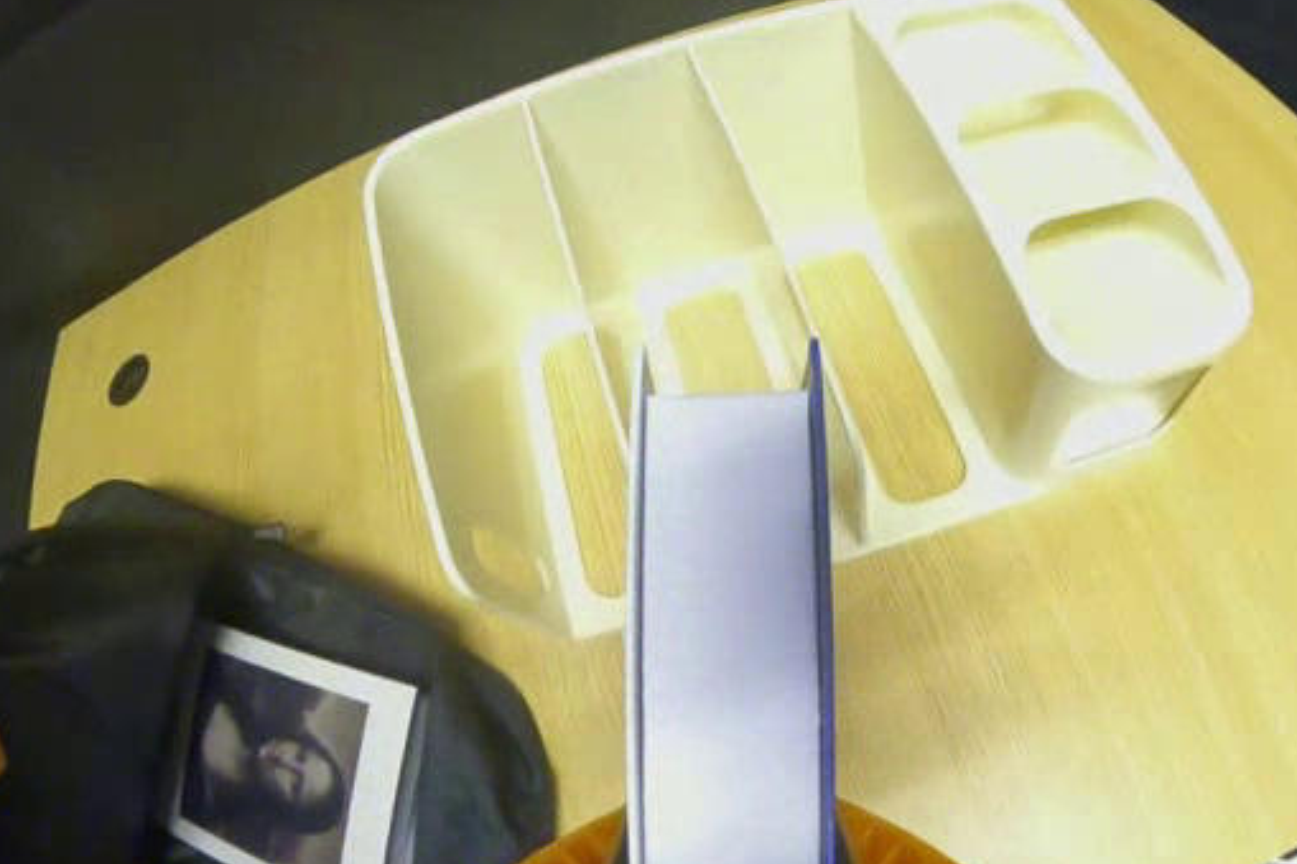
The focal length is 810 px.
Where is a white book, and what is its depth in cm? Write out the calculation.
Pixel: (732, 727)
Edges: (630, 762), (831, 755)
Size in pixels = √((831 − 630)² + (762 − 755)²) = 201 px
Actual size ≈ 3.2 cm
Depth = focal length × actual size / size in pixels = 810 × 3.2 / 201 = 12.9 cm
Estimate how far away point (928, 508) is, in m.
0.399
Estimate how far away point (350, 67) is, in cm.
49.9
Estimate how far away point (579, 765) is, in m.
0.388
